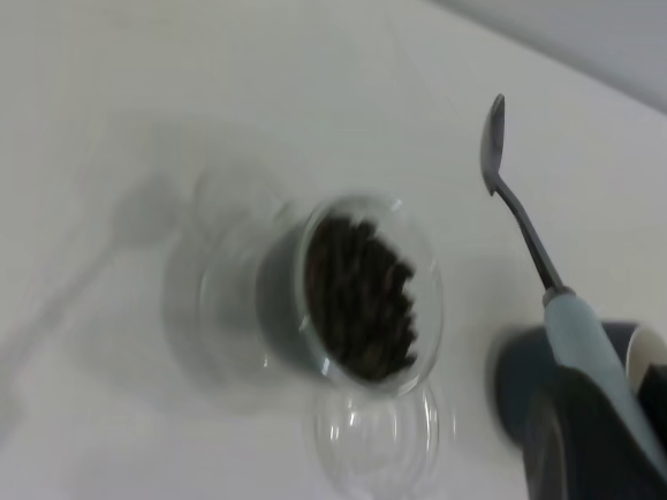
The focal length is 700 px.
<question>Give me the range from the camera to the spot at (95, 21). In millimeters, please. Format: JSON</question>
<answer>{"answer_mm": 322}</answer>
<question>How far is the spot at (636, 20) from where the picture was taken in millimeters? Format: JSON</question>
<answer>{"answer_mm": 606}</answer>
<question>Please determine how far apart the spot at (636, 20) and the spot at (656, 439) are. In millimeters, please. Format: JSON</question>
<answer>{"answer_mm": 594}</answer>
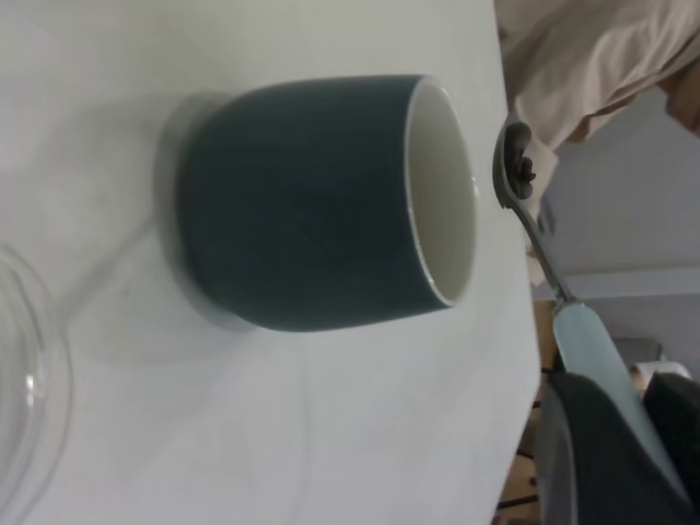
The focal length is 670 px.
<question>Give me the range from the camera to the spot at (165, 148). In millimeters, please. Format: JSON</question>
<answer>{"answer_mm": 240}</answer>
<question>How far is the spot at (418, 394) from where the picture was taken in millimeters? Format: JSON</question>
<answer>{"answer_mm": 445}</answer>
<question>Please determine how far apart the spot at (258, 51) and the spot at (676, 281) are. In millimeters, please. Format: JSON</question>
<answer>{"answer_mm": 1453}</answer>
